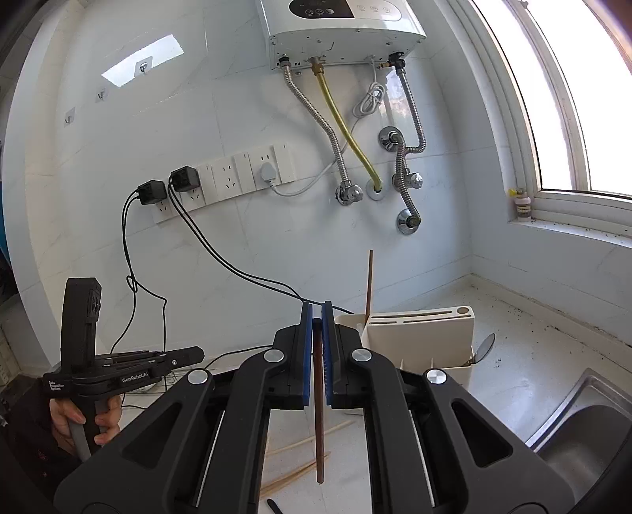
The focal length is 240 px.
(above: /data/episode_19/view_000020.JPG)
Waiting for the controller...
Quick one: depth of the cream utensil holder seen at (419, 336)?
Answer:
~30.2 centimetres.
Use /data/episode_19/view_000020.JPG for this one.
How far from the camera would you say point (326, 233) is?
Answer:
~54.6 centimetres.
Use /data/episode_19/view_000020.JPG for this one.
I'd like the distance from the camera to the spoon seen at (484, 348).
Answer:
~22.6 centimetres.
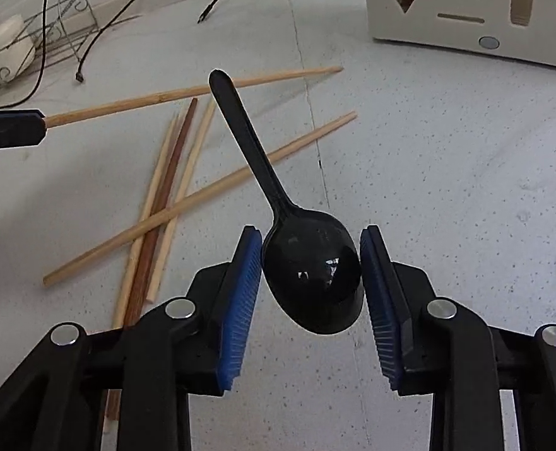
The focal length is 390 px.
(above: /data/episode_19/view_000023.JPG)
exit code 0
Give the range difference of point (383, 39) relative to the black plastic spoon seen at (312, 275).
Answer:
~17.5 centimetres.
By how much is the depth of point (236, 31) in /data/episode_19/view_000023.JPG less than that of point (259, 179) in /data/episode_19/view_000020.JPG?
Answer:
12.0 centimetres.
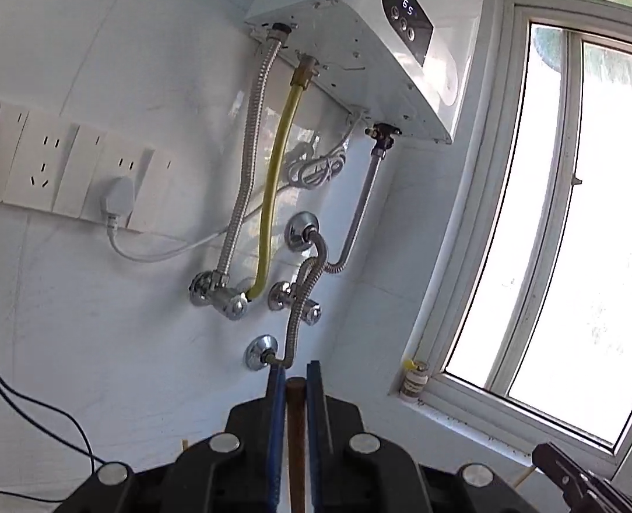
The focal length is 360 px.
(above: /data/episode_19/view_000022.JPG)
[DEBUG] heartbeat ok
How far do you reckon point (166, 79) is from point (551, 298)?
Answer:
~74.9 centimetres.
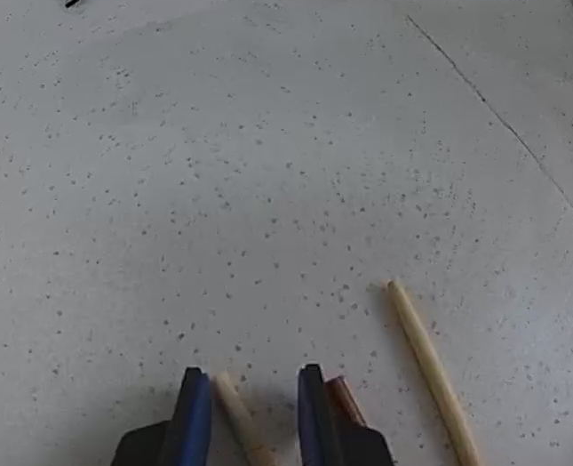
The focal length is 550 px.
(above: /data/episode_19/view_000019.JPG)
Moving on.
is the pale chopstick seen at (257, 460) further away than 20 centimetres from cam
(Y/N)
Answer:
N.
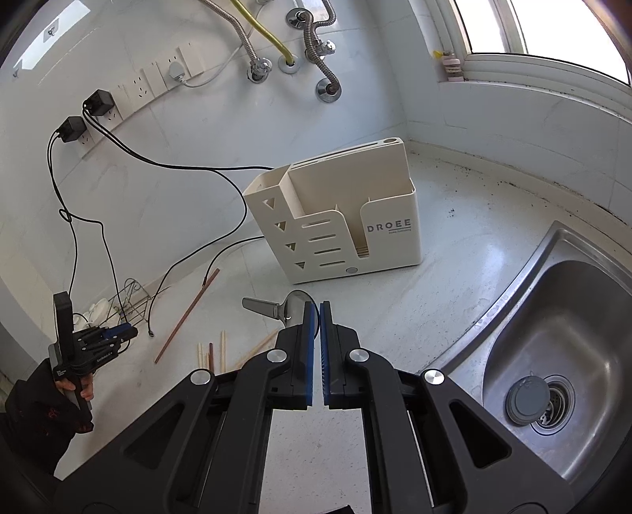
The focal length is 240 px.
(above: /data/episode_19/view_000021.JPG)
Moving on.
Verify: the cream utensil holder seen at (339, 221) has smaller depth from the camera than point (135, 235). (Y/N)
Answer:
Y.
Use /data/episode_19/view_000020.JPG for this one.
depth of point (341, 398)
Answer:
~6.6 centimetres.
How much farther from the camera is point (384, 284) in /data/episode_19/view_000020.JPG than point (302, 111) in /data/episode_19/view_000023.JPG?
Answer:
32.4 centimetres.
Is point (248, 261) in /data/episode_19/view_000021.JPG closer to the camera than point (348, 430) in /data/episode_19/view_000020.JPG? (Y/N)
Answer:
N.
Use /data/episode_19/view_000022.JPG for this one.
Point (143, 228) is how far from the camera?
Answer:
~35.4 centimetres.
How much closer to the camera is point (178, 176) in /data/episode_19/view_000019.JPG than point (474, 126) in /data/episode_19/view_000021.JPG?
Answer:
25.5 centimetres.
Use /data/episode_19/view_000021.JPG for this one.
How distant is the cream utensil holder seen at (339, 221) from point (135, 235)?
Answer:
~48.9 centimetres.
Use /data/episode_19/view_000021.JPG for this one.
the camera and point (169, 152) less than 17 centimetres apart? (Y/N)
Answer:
N.
